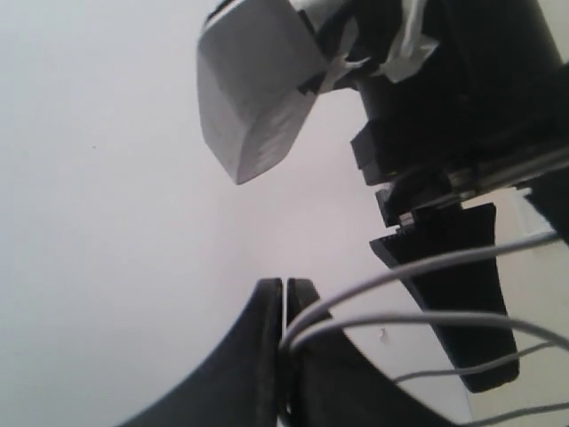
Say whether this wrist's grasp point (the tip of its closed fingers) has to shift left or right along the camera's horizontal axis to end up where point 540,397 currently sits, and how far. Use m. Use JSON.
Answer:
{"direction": "right", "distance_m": 0.318}

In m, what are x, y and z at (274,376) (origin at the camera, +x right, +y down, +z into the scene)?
(-0.001, 0.031, 0.075)

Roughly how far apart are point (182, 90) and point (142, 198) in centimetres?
18.8

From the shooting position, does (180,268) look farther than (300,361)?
Yes

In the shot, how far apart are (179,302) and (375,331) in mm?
294

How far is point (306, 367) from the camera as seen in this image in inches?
2.96

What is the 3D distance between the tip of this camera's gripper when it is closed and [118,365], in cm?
51.4

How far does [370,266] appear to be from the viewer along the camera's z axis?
0.692 meters

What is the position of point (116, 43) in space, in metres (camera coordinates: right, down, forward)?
(-0.258, -0.233, 0.683)

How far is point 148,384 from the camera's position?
0.556 meters

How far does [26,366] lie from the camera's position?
0.527 meters

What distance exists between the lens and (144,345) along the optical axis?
0.567 m

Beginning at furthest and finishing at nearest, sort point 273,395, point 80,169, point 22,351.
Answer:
point 80,169
point 22,351
point 273,395

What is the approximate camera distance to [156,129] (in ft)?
2.159

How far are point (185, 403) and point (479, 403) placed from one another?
28.14 inches

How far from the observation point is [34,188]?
586 millimetres

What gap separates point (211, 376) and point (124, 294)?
0.553 m

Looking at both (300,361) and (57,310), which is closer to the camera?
(300,361)

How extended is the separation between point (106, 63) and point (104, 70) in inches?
0.50

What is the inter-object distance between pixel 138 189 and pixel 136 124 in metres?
0.101

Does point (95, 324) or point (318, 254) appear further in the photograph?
point (318, 254)

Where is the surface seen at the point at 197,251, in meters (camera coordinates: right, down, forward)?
(-0.120, 0.081, 0.621)

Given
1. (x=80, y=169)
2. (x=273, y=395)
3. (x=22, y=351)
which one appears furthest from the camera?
(x=80, y=169)

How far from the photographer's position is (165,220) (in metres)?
0.621

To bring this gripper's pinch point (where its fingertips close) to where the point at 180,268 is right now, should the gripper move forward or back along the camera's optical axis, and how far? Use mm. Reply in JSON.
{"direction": "forward", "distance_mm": 488}

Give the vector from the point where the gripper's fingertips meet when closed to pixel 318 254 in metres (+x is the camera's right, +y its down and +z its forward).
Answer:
(0.054, 0.062, 0.552)

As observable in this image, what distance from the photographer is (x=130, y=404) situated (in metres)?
0.545
